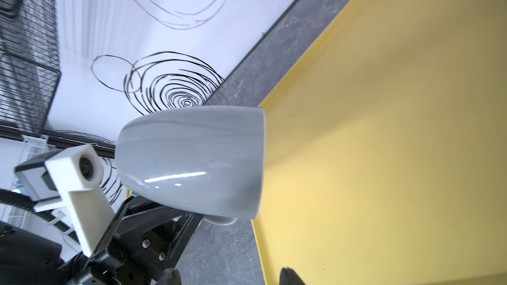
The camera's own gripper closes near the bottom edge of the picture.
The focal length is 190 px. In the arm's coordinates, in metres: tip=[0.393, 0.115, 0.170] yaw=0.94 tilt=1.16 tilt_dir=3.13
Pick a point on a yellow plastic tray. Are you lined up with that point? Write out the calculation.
Yellow plastic tray: pixel (384, 216)
Spot straight below the gripper: (357, 263)
Gap right in the picture ≈ 0.031 m
Gap up in the picture ≈ 0.037 m
Picture right, in the arm's axes = (cos(yaw), sin(yaw)) = (cos(0.94), sin(0.94)) = (0.590, 0.808)
Picture up, in the arm's axes = (-sin(yaw), cos(yaw)) = (-0.808, 0.590)
Move = gap right * picture right + gap up * picture up = 0.031 * (0.590, 0.808) + 0.037 * (-0.808, 0.590) = (-0.012, 0.047) m
New position = tip + move = (0.393, 0.115) + (-0.012, 0.047) = (0.381, 0.162) m
Length of the move = sqrt((-0.012)^2 + 0.047^2) = 0.049 m
Lined up (within 0.02 m)? 0.049 >= 0.02, so no
